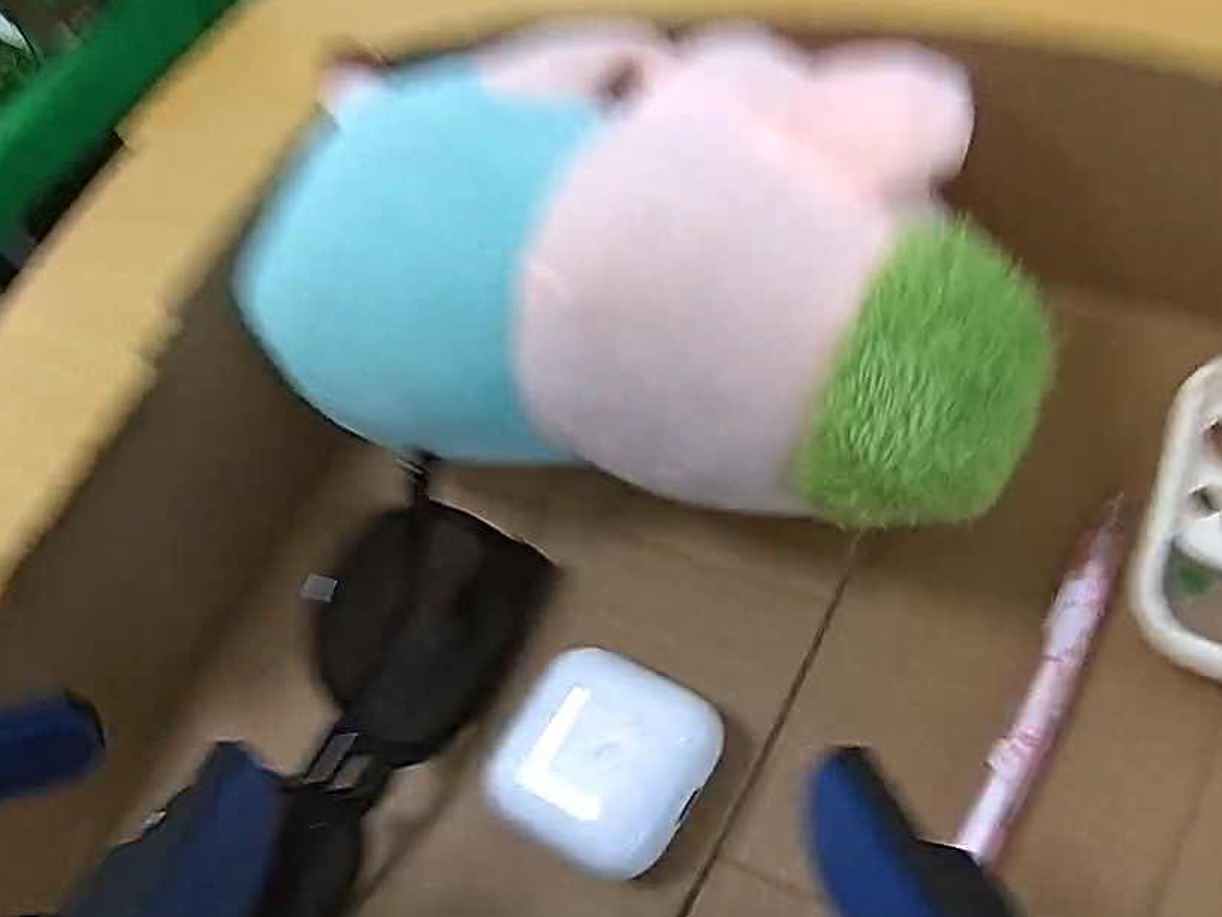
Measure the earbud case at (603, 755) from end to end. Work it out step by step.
Actual span ≈ 4.3 cm
Edges: (547, 849), (655, 671)
Apparent span = √((655 - 547)² + (849 - 671)²) = 208 px
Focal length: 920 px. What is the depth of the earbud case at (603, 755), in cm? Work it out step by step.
Distance from the camera = focal length × actual span / apparent span = 920 × 4.3 / 208 = 19.0 cm
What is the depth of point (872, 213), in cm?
14.1
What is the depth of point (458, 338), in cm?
18.5
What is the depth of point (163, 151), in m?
0.533
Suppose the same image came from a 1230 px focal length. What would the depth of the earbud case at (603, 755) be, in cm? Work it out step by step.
Distance from the camera = focal length × actual span / apparent span = 1230 × 4.3 / 208 = 25.4 cm
